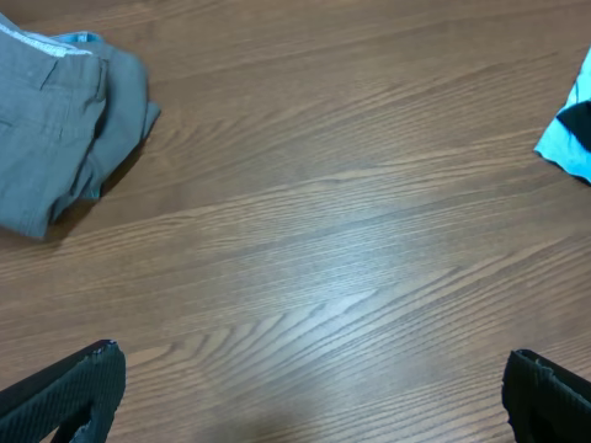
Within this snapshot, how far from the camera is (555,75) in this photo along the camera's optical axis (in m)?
0.59

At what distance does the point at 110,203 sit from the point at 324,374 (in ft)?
1.14

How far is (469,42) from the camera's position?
0.61m

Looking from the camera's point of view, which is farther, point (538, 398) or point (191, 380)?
point (191, 380)

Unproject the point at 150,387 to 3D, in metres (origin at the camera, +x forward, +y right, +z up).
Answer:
(0.458, -0.163, -0.187)

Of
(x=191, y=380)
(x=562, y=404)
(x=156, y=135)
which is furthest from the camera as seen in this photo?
(x=156, y=135)

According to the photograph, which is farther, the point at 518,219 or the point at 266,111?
the point at 266,111

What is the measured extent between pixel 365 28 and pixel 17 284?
1.974ft

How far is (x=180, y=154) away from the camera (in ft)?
1.83

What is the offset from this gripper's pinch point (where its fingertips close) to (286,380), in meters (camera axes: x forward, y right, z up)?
(0.362, -0.014, -0.148)

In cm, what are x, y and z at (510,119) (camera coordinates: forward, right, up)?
(56.5, 31.4, 14.8)

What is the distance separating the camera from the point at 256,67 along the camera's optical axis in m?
0.60

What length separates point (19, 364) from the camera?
0.47 meters

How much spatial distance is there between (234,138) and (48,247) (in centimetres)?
27.4

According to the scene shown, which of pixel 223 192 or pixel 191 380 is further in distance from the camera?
pixel 223 192

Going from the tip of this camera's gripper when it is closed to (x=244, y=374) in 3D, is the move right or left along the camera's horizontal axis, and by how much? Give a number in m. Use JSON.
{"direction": "left", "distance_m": 0.062}

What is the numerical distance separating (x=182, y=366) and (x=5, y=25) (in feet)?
1.50

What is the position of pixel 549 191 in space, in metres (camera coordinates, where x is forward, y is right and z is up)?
(0.526, 0.348, 0.041)

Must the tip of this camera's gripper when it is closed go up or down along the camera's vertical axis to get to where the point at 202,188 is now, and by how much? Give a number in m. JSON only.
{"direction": "up", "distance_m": 0.077}

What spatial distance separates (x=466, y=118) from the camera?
0.57 m

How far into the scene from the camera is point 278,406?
0.45 meters

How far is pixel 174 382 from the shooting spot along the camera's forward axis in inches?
18.08

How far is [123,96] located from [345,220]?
0.34m

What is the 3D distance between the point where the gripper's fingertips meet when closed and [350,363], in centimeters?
39.3

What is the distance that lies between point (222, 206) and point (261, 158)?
0.282ft

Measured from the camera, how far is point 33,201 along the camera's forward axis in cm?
44.3

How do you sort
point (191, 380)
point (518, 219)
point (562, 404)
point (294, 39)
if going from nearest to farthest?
point (562, 404) < point (191, 380) < point (518, 219) < point (294, 39)
